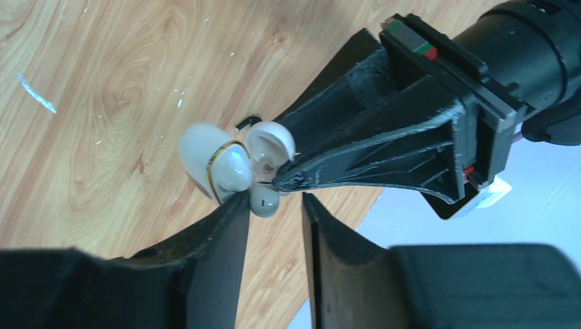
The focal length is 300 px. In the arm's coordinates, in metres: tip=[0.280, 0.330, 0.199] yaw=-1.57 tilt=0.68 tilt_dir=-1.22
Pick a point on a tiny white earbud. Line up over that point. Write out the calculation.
Tiny white earbud: at (264, 200)
Spot straight below the gripper: (159, 85)
Error right in the image ≈ -0.008 m, ignoring height (the point only appears right of the landing spot because of the viewpoint)
Error up in the image ≈ 0.007 m, ignoring height (the point only appears below the landing spot because of the viewpoint)
Image right, in the arm's axes = (cos(yaw), sin(yaw)) = (cos(-1.57), sin(-1.57)) = (0.001, -1.000)
Image up, in the arm's axes = (-sin(yaw), cos(yaw)) = (1.000, 0.001)
Move = error right · image right + error up · image up = -0.008 · (0.001, -1.000) + 0.007 · (1.000, 0.001) = (0.007, 0.008) m
Goal = tip + move = (0.280, 0.330) + (0.007, 0.008) = (0.287, 0.338) m
Distance to move = √(0.007² + 0.008²) = 0.011 m
Lined up before the move (within 0.02 m)? 0.011 < 0.02, so yes
